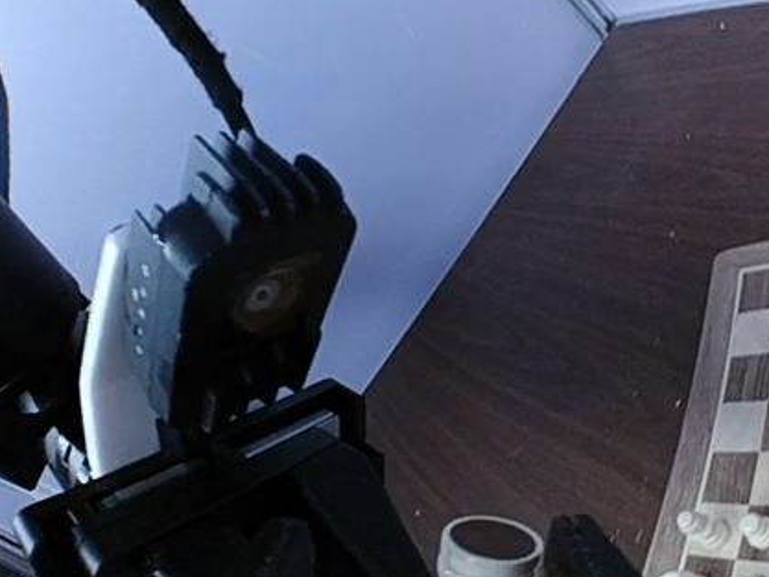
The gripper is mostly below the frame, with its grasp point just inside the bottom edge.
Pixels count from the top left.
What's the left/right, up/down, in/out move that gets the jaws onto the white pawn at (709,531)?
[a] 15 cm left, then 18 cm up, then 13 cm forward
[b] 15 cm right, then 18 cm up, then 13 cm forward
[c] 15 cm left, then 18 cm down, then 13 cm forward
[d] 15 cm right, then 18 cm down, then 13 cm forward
[d] 15 cm right, then 18 cm down, then 13 cm forward
